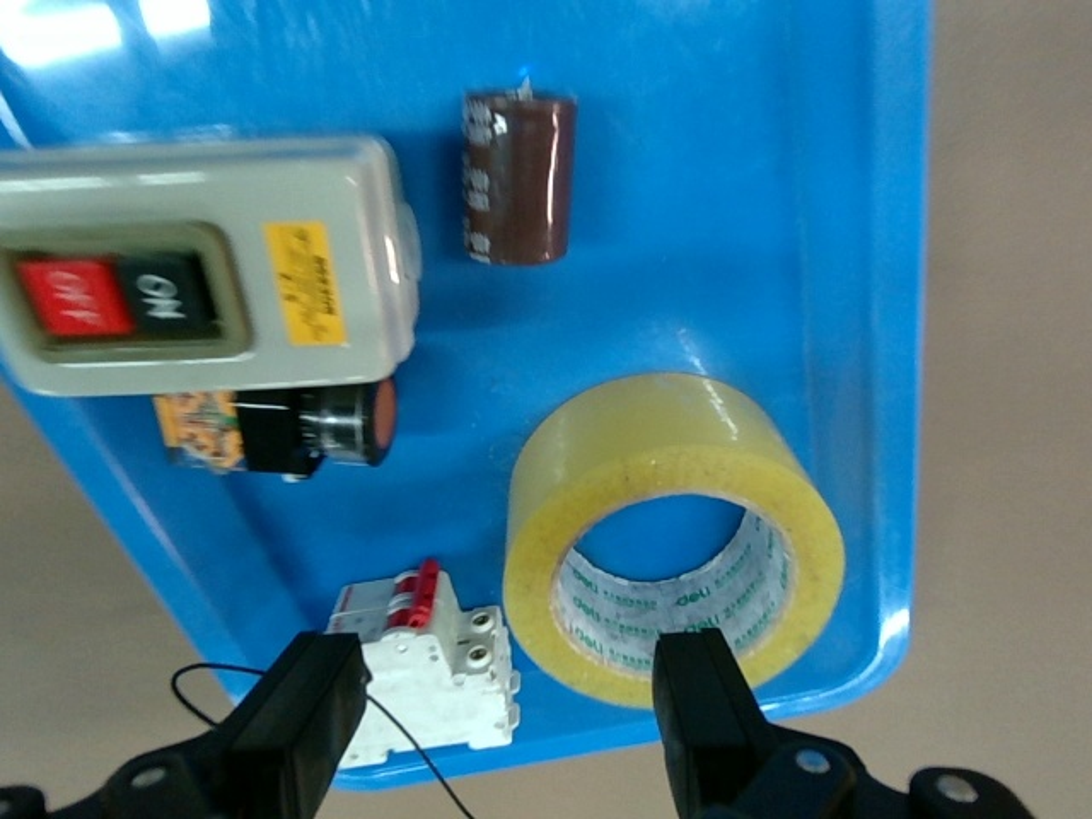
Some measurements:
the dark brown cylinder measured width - 2.9 cm
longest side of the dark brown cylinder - 4.4 cm
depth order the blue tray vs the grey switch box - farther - the blue tray
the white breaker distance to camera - 24.3 cm
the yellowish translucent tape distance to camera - 26.1 cm
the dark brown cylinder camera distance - 16.8 cm
